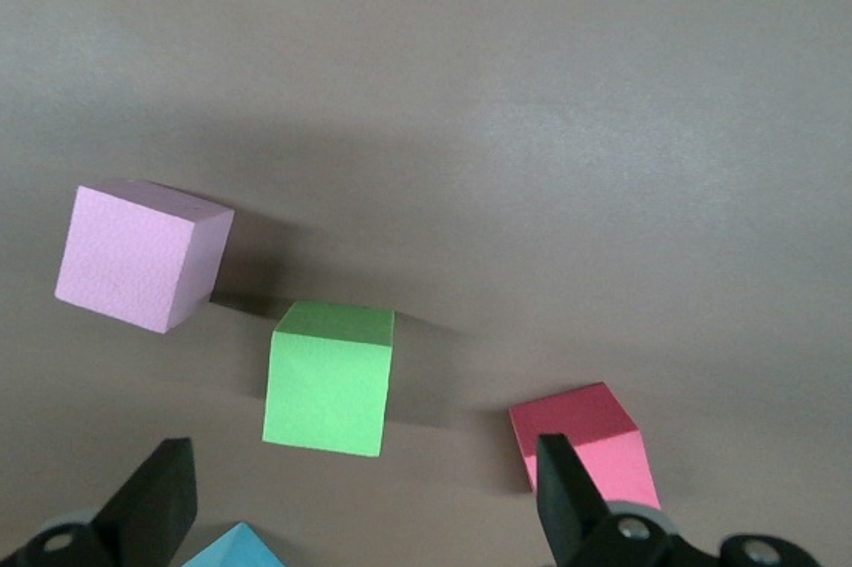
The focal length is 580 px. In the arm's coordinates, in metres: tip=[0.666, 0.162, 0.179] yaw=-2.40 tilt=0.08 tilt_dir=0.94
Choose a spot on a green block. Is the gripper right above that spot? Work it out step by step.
Green block: at (330, 363)
Going straight down, the gripper lands at: (407, 292)
Offset right in the image ≈ -0.036 m
Offset up in the image ≈ -0.023 m
Image right, in the arm's axes = (cos(yaw), sin(yaw)) = (cos(-2.40), sin(-2.40)) = (-0.737, -0.675)
Image up, in the arm's axes = (-sin(yaw), cos(yaw)) = (0.675, -0.737)
Move = offset right · image right + offset up · image up = -0.036 · (-0.737, -0.675) + (-0.023) · (0.675, -0.737) = (0.011, 0.041) m
Goal = tip + move = (0.666, 0.162) + (0.011, 0.041) = (0.677, 0.203) m
Distance to move = √(0.011² + 0.041²) = 0.042 m
Lined up (within 0.02 m)? 0.042 ≥ 0.02, so no
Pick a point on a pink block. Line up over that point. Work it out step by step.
Pink block: at (146, 242)
Going straight down, the gripper lands at: (407, 292)
Offset right in the image ≈ -0.123 m
Offset up in the image ≈ 0.040 m
Image right, in the arm's axes = (cos(yaw), sin(yaw)) = (cos(-2.40), sin(-2.40)) = (-0.737, -0.675)
Image up, in the arm's axes = (-sin(yaw), cos(yaw)) = (0.675, -0.737)
Move = offset right · image right + offset up · image up = -0.123 · (-0.737, -0.675) + 0.040 · (0.675, -0.737) = (0.118, 0.054) m
Goal = tip + move = (0.666, 0.162) + (0.118, 0.054) = (0.784, 0.216) m
Distance to move = √(0.118² + 0.054²) = 0.130 m
Already lined up (within 0.02 m)? 0.130 ≥ 0.02, so no
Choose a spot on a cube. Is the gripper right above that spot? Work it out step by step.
Cube: at (237, 560)
Going straight down, the gripper lands at: (407, 292)
Offset right in the image ≈ -0.103 m
Offset up in the image ≈ -0.159 m
Image right, in the arm's axes = (cos(yaw), sin(yaw)) = (cos(-2.40), sin(-2.40)) = (-0.737, -0.675)
Image up, in the arm's axes = (-sin(yaw), cos(yaw)) = (0.675, -0.737)
Move = offset right · image right + offset up · image up = -0.103 · (-0.737, -0.675) + (-0.159) · (0.675, -0.737) = (-0.031, 0.187) m
Goal = tip + move = (0.666, 0.162) + (-0.031, 0.187) = (0.635, 0.349) m
Distance to move = √((-0.031)² + 0.187²) = 0.190 m
Lined up (within 0.02 m)? 0.190 ≥ 0.02, so no
